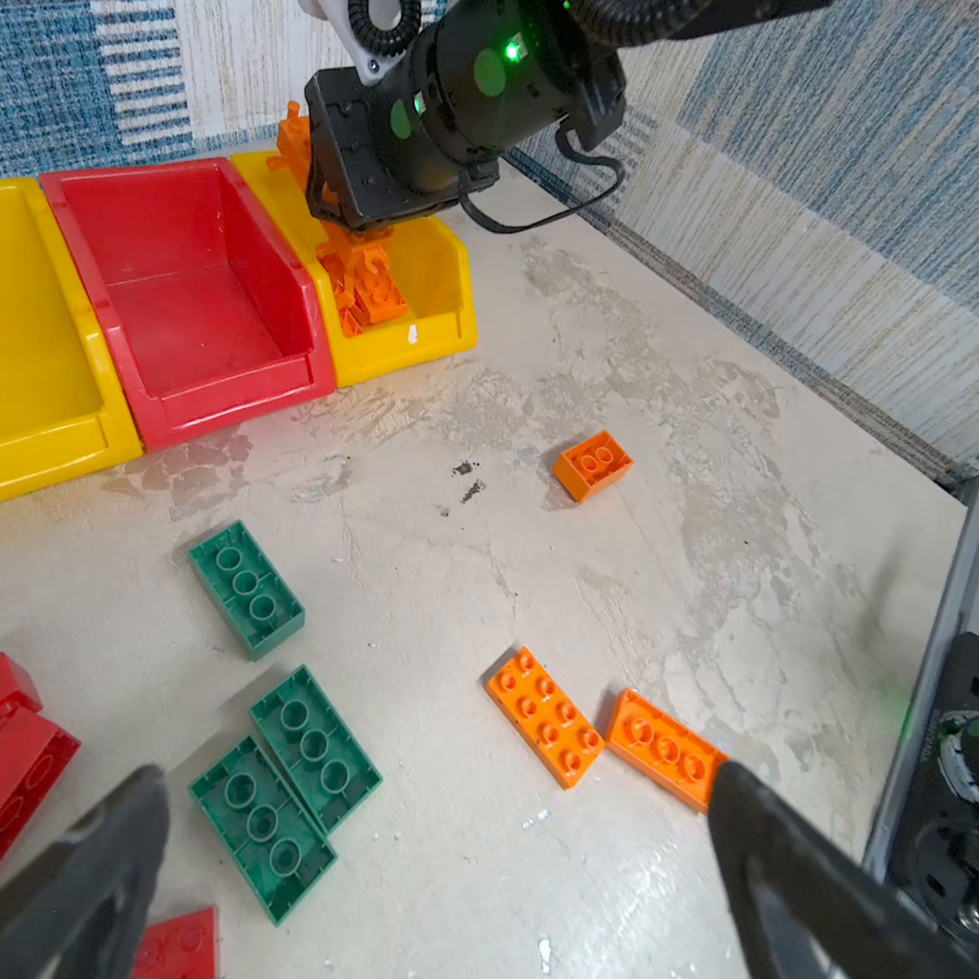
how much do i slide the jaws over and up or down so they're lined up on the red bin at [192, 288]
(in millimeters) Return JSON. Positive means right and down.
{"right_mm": -183, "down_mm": -16}
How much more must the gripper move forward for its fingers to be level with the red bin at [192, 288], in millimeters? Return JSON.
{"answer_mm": 380}
